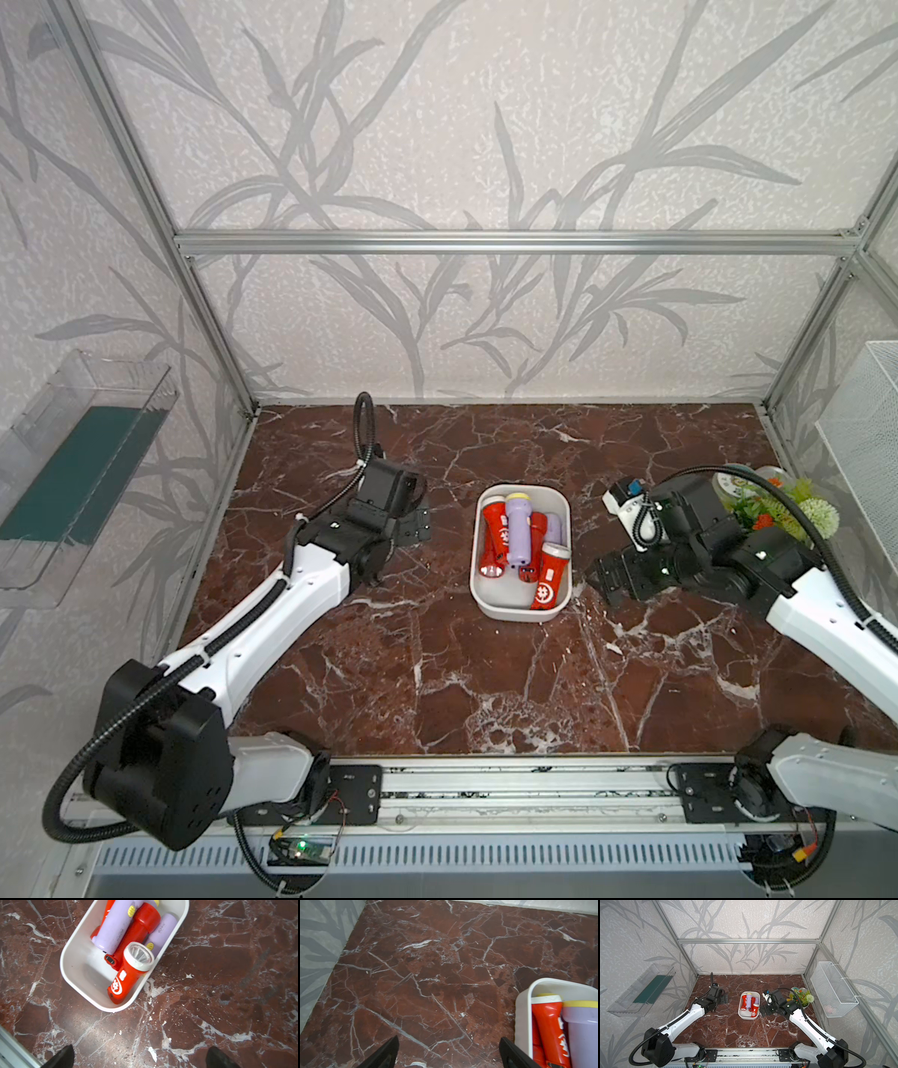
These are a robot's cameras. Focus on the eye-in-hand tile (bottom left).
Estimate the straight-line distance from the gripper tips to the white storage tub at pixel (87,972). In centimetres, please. It's 24.7 cm.
